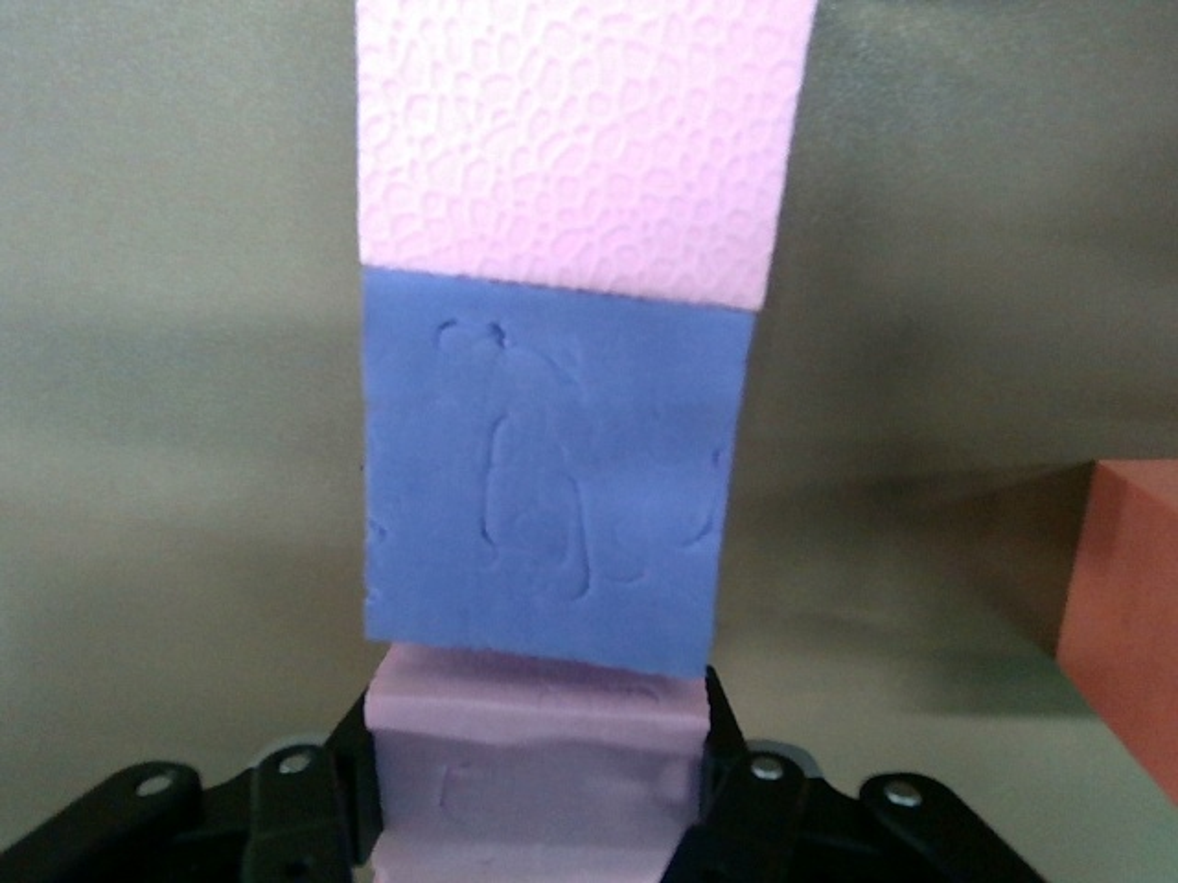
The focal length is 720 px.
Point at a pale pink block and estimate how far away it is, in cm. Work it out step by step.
Location: (595, 146)
Endpoints: (359, 154), (786, 154)
Apparent span = 786 - 359 = 427 px
Actual span ≈ 6.5 cm
Distance = focal length * actual span / apparent span = 720 * 6.5 / 427 = 11.0 cm
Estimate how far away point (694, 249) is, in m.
0.110
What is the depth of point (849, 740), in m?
0.198
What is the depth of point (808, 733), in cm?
19.8
